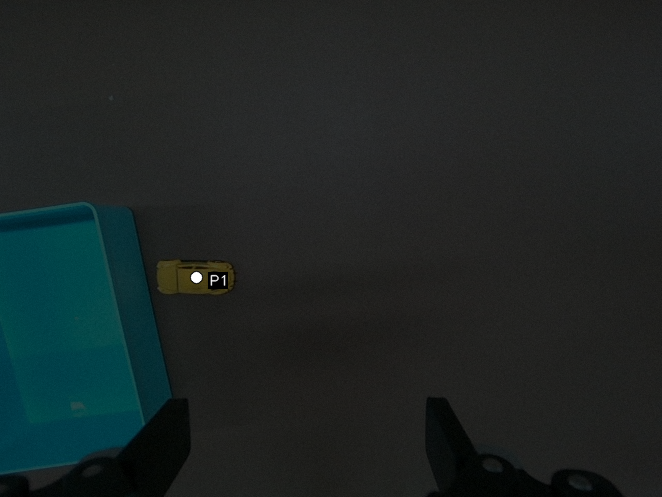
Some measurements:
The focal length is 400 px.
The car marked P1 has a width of 4.5 cm.
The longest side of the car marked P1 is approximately 10.6 cm.
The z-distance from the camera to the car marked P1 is 53.7 cm.
